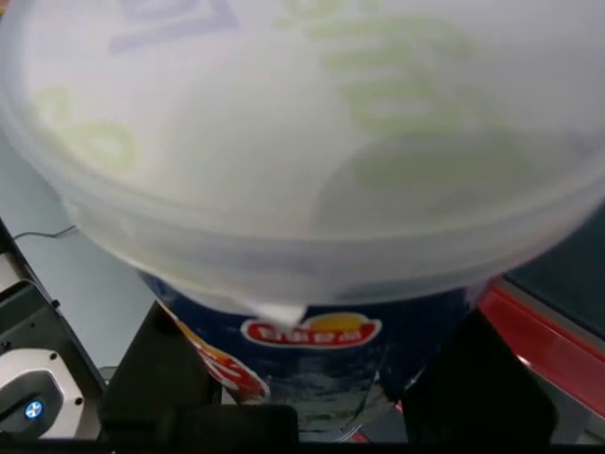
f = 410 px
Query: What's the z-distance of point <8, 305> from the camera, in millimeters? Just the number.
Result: 445
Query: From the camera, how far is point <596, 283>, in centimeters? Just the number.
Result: 27.0
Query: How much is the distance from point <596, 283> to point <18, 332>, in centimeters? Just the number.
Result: 53.0
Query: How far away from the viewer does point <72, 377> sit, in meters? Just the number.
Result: 0.411
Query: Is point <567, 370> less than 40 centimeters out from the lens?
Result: Yes
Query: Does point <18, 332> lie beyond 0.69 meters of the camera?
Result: No
